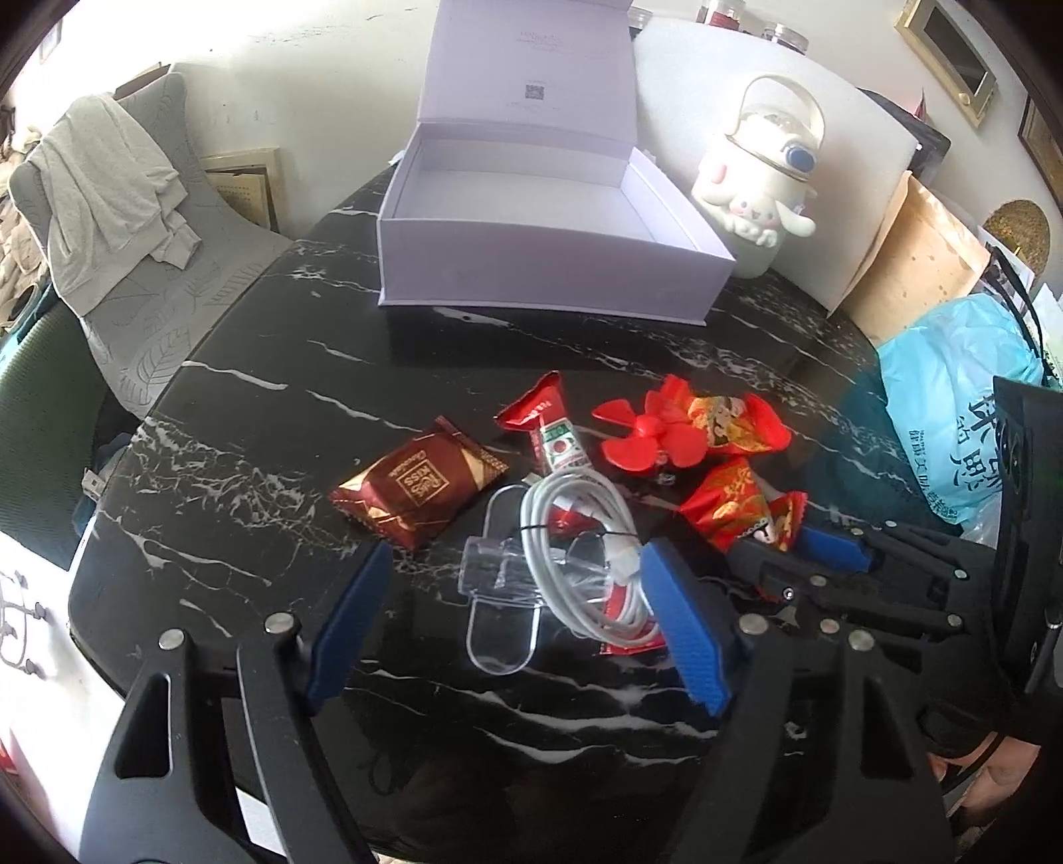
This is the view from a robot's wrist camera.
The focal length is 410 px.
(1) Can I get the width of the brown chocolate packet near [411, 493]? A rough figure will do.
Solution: 0.04m
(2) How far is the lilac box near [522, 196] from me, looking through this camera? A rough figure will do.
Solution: 0.34m
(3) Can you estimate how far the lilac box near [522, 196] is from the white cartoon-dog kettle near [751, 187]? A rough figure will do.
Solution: 0.20m
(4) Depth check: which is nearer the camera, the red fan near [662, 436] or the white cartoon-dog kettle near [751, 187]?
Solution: The red fan
